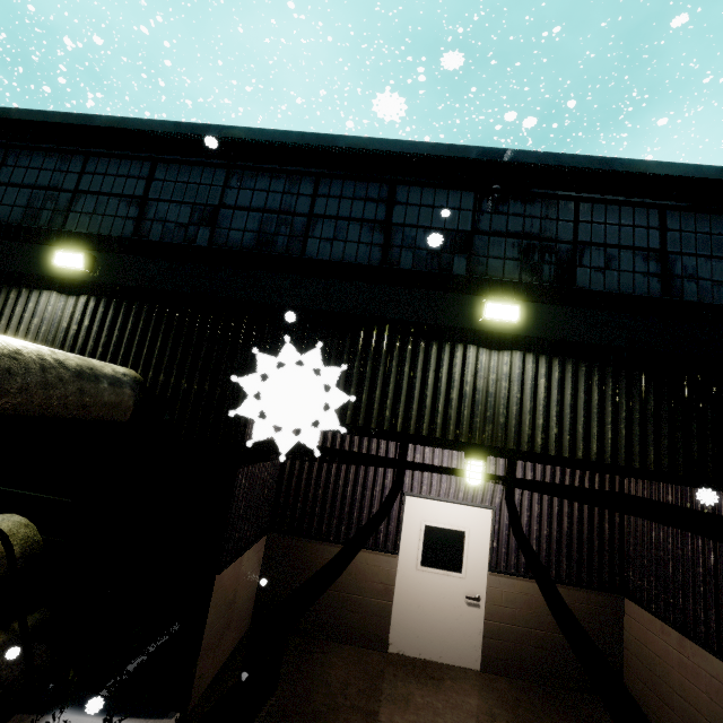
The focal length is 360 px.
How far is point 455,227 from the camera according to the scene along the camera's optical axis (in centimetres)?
534

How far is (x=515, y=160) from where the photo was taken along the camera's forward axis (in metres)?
5.20

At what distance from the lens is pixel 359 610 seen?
6.05 m

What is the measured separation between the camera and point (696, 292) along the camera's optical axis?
494 cm

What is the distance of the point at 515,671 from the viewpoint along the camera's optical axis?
5.75 metres

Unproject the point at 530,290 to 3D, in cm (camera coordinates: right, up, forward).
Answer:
(230, 96, 493)

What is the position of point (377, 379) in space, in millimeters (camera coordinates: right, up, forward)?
(218, -233, 4801)

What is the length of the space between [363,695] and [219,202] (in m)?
7.37

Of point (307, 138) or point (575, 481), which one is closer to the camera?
point (307, 138)

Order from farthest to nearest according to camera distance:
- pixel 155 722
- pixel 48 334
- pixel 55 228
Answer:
pixel 55 228 > pixel 48 334 > pixel 155 722

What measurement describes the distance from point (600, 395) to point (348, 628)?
17.5 ft

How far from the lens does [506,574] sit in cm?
598

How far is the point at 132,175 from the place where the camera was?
584cm

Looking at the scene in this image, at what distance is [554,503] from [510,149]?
5.70 meters

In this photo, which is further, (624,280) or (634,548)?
(634,548)

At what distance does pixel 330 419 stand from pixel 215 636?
5608 millimetres

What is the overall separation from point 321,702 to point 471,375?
4.62 m

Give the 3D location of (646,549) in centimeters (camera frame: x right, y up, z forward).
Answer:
(437, -288, 554)

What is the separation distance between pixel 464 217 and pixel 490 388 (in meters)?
2.57

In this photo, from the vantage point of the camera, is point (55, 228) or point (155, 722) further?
point (55, 228)

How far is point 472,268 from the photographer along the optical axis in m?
5.19

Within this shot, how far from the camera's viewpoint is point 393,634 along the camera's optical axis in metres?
5.97

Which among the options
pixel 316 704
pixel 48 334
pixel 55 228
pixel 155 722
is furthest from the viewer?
pixel 55 228
